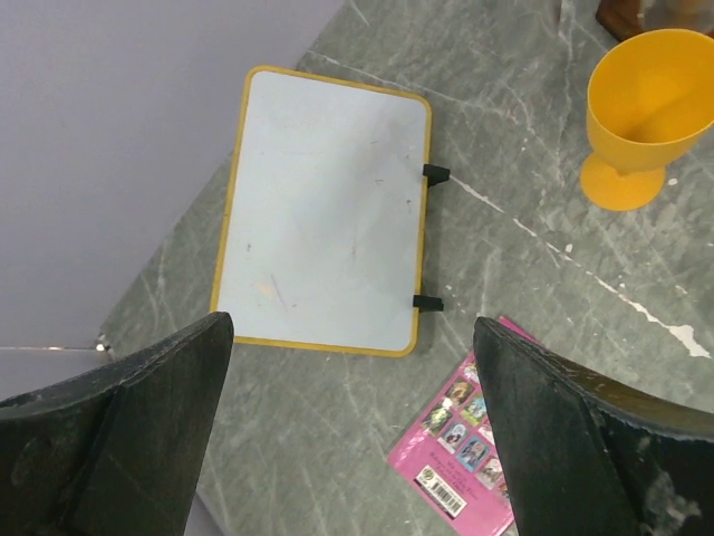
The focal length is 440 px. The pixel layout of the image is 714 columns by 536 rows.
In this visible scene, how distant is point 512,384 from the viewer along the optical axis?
11.1 cm

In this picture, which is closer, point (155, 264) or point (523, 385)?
point (523, 385)

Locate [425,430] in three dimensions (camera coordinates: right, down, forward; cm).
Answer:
(7.4, 16.8, 46.0)

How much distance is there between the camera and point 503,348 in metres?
0.118

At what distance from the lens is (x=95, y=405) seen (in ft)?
0.243

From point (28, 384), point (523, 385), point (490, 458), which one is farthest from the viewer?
point (28, 384)

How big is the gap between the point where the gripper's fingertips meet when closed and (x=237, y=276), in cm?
31.2

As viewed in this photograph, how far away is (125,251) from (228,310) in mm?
299

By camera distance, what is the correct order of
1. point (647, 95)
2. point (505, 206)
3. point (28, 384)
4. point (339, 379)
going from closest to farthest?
1. point (647, 95)
2. point (505, 206)
3. point (339, 379)
4. point (28, 384)

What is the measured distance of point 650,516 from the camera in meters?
0.062

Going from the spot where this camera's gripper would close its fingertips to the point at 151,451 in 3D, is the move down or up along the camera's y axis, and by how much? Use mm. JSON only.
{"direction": "down", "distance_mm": 20}

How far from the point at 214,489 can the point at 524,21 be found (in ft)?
2.250

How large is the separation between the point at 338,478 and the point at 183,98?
0.496 metres

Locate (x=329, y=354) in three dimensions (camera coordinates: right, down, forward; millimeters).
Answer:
(-31, 100, 525)

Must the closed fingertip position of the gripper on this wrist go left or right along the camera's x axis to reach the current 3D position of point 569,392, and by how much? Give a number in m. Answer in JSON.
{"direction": "right", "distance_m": 0.040}

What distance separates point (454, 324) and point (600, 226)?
0.583 feet

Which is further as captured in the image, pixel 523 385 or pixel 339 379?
pixel 339 379

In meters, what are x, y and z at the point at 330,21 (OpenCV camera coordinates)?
(-0.036, -0.355, 0.618)

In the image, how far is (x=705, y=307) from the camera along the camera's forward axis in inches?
15.41

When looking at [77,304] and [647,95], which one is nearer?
[647,95]

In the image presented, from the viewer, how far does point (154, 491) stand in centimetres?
9.5

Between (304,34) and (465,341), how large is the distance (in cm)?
46.9

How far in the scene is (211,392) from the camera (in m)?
0.129

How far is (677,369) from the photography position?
15.40 inches

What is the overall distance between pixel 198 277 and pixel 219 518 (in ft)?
1.042

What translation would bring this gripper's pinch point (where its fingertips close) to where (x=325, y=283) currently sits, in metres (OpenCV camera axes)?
(-0.033, -0.006, 0.303)

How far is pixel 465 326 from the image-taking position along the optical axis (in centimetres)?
47.0
